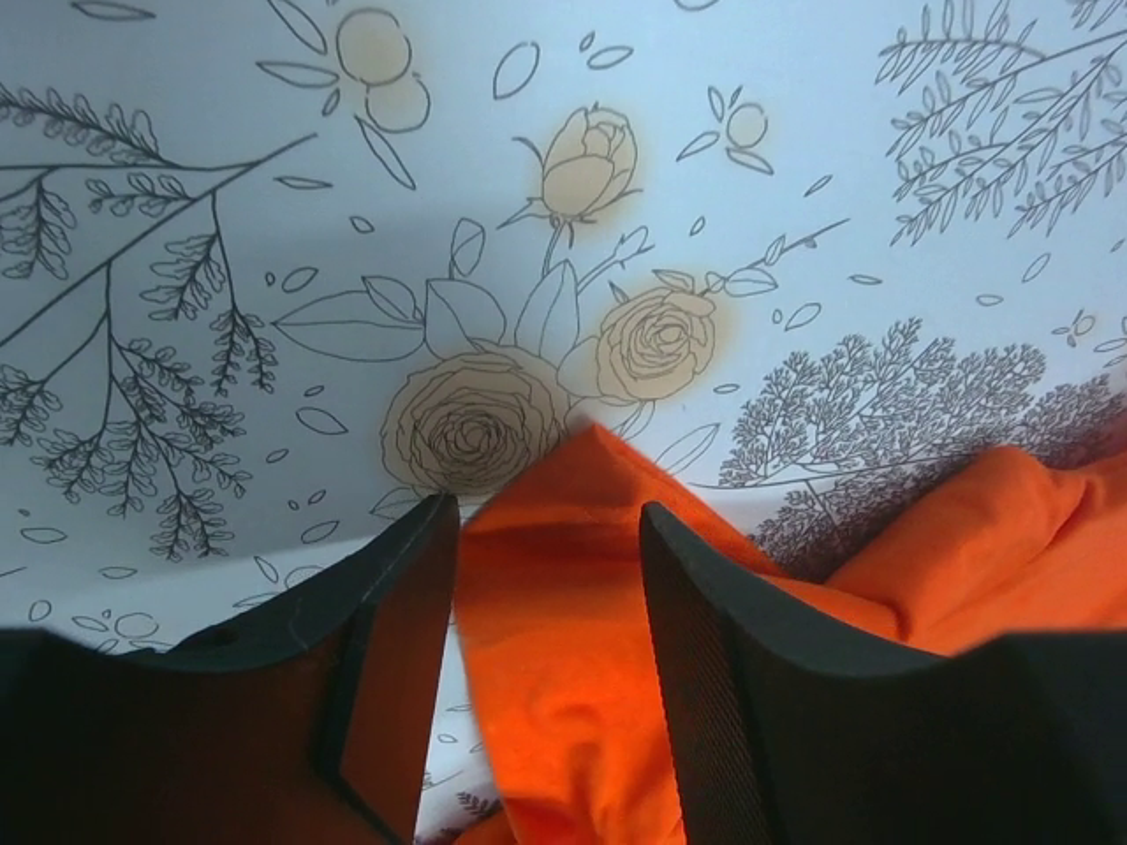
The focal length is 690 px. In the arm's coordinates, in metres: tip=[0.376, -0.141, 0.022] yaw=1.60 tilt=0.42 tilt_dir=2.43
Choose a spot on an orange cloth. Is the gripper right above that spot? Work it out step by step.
Orange cloth: at (1011, 546)
Going straight down, the gripper lands at: (538, 502)
Error right in the picture ≈ 0.122 m
Error up in the picture ≈ -0.026 m
Picture right, in the arm's axes = (cos(yaw), sin(yaw)) = (cos(1.60), sin(1.60)) = (-0.029, 1.000)
Picture up, in the arm's axes = (-sin(yaw), cos(yaw)) = (-1.000, -0.029)
Move = error right × picture right + error up × picture up = 0.122 × (-0.029, 1.000) + (-0.026) × (-1.000, -0.029) = (0.022, 0.123) m
Goal = tip + move = (0.376, -0.141) + (0.022, 0.123) = (0.398, -0.018) m
Distance to move = √(0.022² + 0.123²) = 0.125 m
Lined up (within 0.02 m)? 0.125 ≥ 0.02, so no
